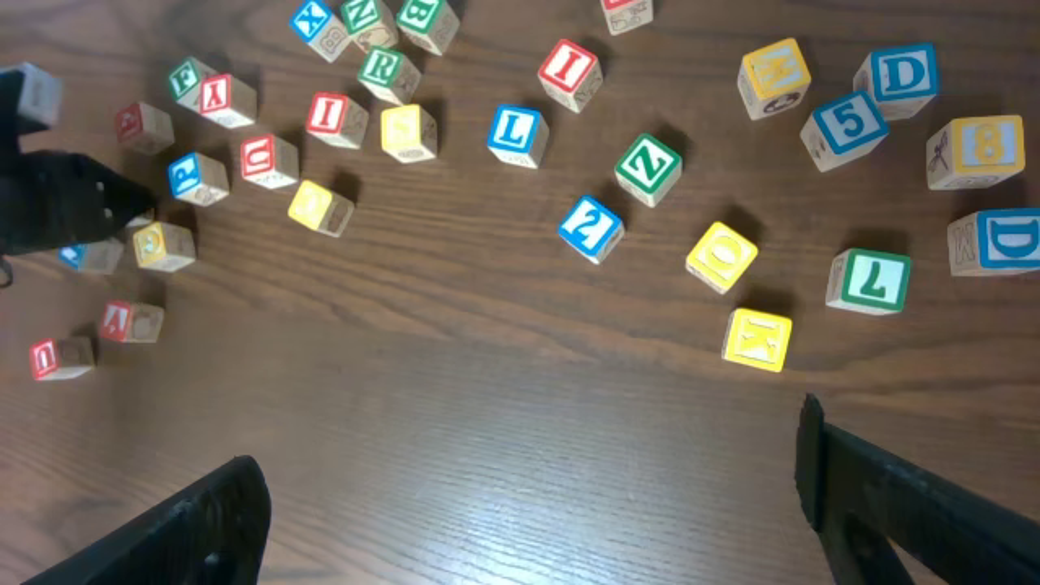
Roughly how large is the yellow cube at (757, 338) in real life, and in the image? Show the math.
Real size ≈ 3.1 cm
Edges: (751, 366), (763, 312)
Apparent size = √((763 - 751)² + (366 - 312)²) = 55 px
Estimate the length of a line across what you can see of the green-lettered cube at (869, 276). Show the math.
Real size ≈ 3.3 cm
Edges: (862, 313), (874, 252)
Apparent size = √((874 - 862)² + (313 - 252)²) = 62 px
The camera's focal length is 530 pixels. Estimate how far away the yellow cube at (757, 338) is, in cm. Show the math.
Distance = focal length × real size / apparent size = 530 × 3.1 / 55 = 29.9 cm
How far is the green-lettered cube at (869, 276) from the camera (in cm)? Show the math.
Distance = focal length × real size / apparent size = 530 × 3.3 / 62 = 28.2 cm
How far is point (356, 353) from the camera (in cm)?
39.7
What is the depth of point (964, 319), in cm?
29.3
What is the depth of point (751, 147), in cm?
33.3
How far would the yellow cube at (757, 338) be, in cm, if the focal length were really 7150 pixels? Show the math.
Distance = focal length × real size / apparent size = 7150 × 3.1 / 55 = 403.0 cm
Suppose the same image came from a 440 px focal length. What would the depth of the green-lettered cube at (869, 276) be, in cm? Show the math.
Distance = focal length × real size / apparent size = 440 × 3.3 / 62 = 23.4 cm
